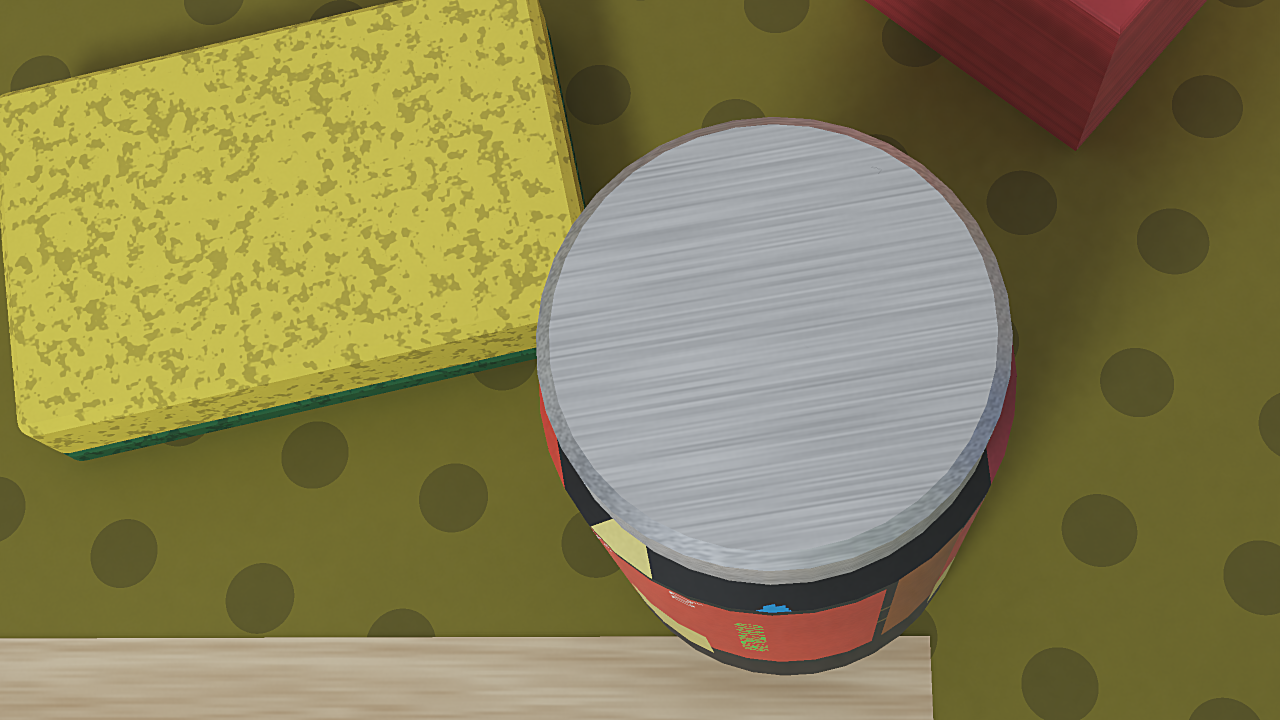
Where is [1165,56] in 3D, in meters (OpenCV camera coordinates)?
(0.108, -0.062, 0.327)

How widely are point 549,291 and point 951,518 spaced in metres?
0.060

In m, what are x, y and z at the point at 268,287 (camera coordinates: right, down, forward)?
(-0.071, -0.014, 0.307)

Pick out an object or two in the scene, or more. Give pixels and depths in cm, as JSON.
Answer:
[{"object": "sponge", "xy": [282, 221], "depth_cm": 31.1}]

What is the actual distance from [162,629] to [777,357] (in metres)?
0.169

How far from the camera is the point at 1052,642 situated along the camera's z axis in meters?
0.296

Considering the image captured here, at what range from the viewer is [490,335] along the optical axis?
30.3 cm

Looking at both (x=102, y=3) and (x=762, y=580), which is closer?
(x=762, y=580)

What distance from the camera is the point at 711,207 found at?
0.206 m

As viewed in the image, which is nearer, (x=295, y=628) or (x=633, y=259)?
(x=633, y=259)

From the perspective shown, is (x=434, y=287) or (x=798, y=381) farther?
(x=434, y=287)

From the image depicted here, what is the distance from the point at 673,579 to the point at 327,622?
12.1 centimetres

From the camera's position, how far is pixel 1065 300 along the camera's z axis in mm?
315

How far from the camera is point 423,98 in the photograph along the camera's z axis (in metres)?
0.315

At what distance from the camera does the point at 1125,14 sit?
0.904ft

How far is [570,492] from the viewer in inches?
8.57

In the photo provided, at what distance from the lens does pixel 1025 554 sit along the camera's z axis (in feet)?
0.989

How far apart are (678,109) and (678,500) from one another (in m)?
0.156
